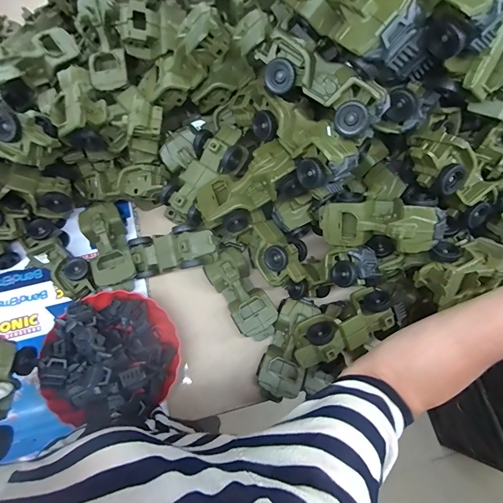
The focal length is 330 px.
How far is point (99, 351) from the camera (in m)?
0.557
